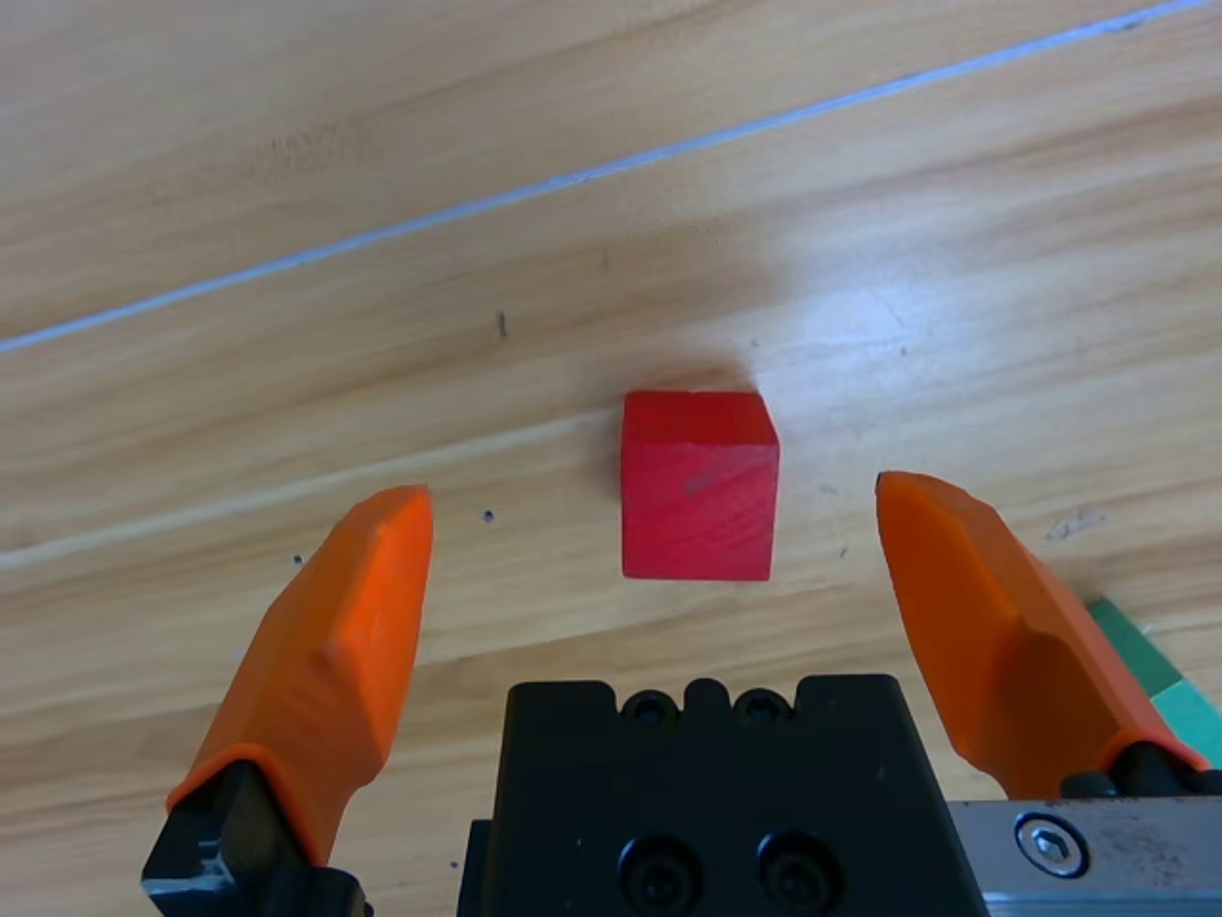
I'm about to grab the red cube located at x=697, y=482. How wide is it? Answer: 0.040 m
